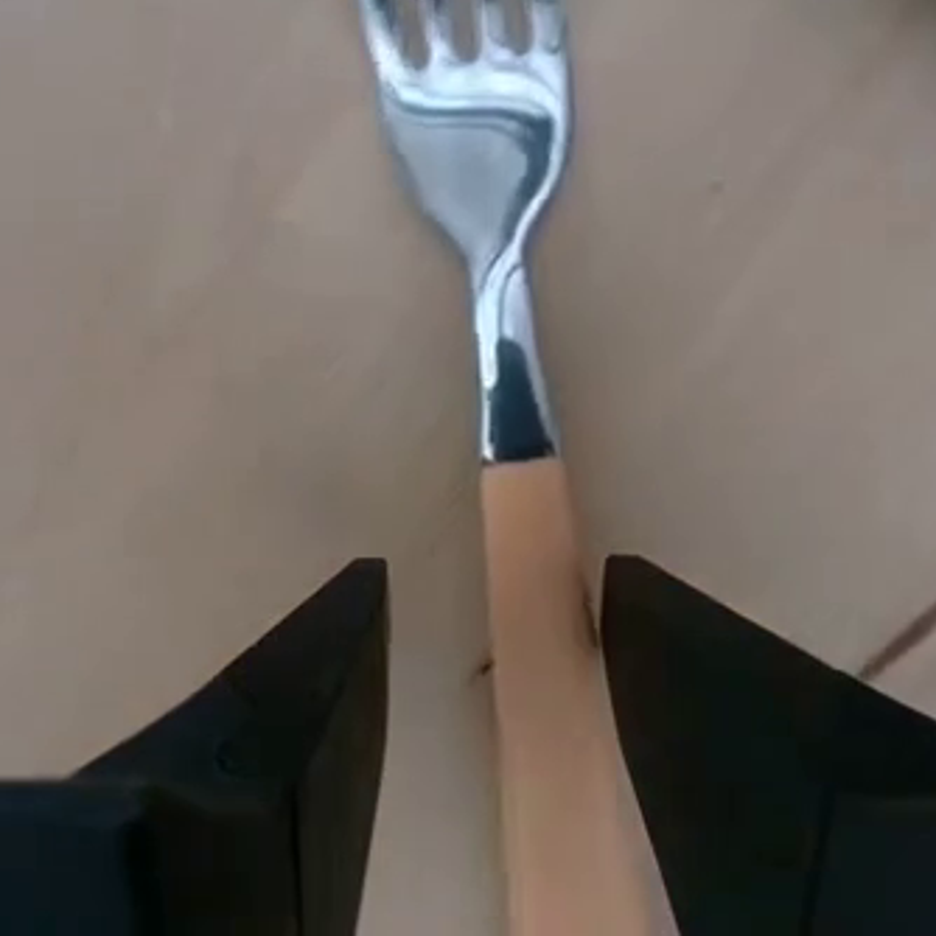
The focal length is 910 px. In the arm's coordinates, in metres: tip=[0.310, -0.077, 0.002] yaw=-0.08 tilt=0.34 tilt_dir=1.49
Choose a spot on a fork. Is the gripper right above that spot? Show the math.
Fork: pixel (503, 298)
Spot straight below the gripper: (479, 592)
Offset right in the picture ≈ 0.003 m
Offset up in the picture ≈ 0.037 m
Picture right, in the arm's axes = (cos(yaw), sin(yaw)) = (cos(-0.08), sin(-0.08)) = (0.997, -0.080)
Picture up, in the arm's axes = (-sin(yaw), cos(yaw)) = (0.080, 0.997)
Move = offset right * picture right + offset up * picture up = 0.003 * (0.997, -0.080) + 0.037 * (0.080, 0.997) = (0.006, 0.037) m
New position = tip + move = (0.310, -0.077) + (0.006, 0.037) = (0.316, -0.040) m
Distance to move = sqrt(0.006^2 + 0.037^2) = 0.037 m
Lined up (within 0.02 m)? 0.037 >= 0.02, so no
